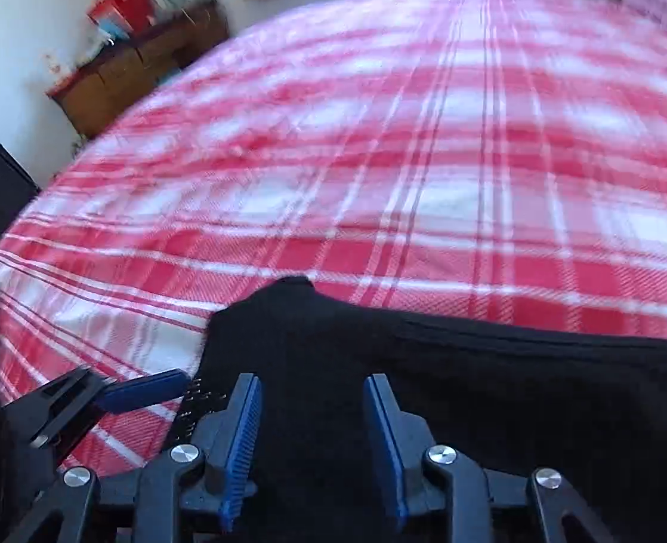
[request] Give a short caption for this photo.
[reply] Gripper over black cloth on plaid
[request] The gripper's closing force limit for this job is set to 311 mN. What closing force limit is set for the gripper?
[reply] The closing force limit is set to 311 mN.
[request] How far back from the lens is the point at x=244, y=1? Round it. Answer in a sentence.
[reply] The depth of the point at x=244, y=1 is 197 centimeters.
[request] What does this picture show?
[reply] A robot gripper with blue-lined fingers is over a piece of black fabric lying on a red and white plaid cloth, with a brown wooden piece of furniture in the background.
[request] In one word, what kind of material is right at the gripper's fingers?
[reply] Fabric
